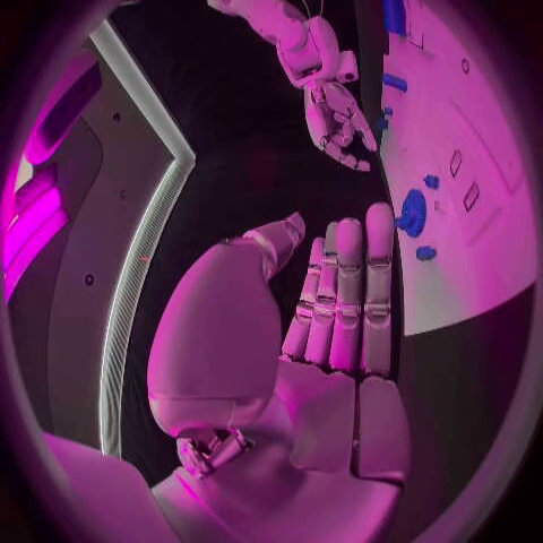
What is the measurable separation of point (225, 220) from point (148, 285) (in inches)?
31.62

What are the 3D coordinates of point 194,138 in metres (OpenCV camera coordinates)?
(-0.704, -0.937, 1.058)

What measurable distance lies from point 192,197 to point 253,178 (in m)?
0.539

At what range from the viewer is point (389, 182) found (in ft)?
0.829

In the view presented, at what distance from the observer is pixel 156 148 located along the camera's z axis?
0.890m

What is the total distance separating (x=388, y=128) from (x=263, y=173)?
2.477 ft

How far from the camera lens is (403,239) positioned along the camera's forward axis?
0.696ft

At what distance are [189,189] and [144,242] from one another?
0.511 meters

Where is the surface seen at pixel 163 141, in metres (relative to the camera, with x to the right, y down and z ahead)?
(-0.915, -0.859, 0.907)

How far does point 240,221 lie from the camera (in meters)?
0.815

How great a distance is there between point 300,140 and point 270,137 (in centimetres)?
23.3

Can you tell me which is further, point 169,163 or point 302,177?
point 169,163

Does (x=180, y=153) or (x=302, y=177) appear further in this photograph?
(x=180, y=153)

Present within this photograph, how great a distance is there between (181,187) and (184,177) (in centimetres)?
8.4

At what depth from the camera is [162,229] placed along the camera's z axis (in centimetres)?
108.6

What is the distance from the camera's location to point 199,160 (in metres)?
1.192

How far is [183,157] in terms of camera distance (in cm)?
110.2

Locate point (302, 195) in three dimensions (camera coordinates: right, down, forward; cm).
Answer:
(14.2, -30.6, 72.5)

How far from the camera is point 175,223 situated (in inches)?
41.18

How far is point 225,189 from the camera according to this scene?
93.4 cm
